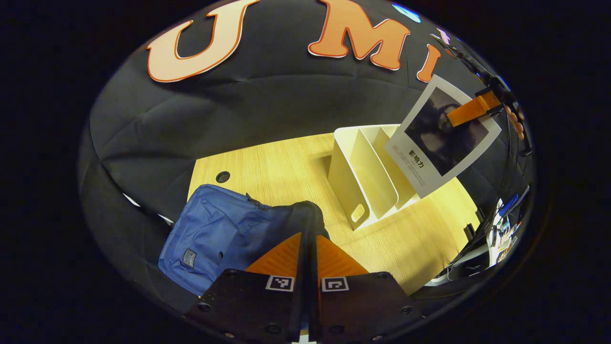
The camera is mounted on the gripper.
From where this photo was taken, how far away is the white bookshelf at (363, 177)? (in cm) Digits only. 46.6
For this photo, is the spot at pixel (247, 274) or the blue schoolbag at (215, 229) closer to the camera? spot at pixel (247, 274)
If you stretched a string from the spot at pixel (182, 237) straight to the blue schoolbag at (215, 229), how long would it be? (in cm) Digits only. 10.0
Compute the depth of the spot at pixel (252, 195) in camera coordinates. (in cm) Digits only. 48.5
